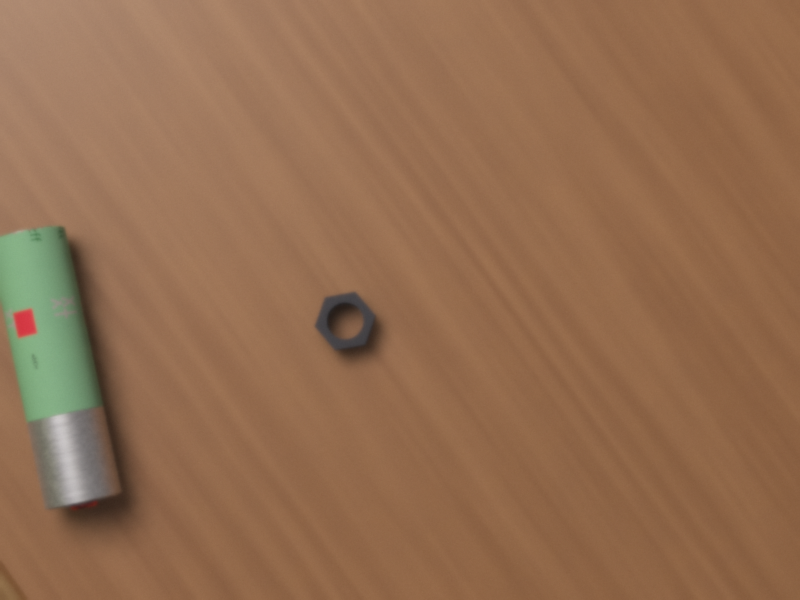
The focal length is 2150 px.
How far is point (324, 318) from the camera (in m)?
0.510
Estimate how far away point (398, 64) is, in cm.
52.0
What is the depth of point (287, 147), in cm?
51.9
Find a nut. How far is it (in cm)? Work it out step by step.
Pixel: (336, 302)
Endpoints: (325, 297), (365, 344)
Apparent size = √((365 - 325)² + (344 - 297)²) = 62 px
True size ≈ 1.5 cm
Distance = focal length × true size / apparent size = 2150 × 1.5 / 62 = 52.0 cm
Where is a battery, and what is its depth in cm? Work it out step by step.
Pixel: (55, 369)
Endpoints: (25, 230), (84, 507)
Apparent size = √((84 - 25)² + (507 - 230)²) = 283 px
True size ≈ 6.6 cm
Distance = focal length × true size / apparent size = 2150 × 6.6 / 283 = 50.1 cm
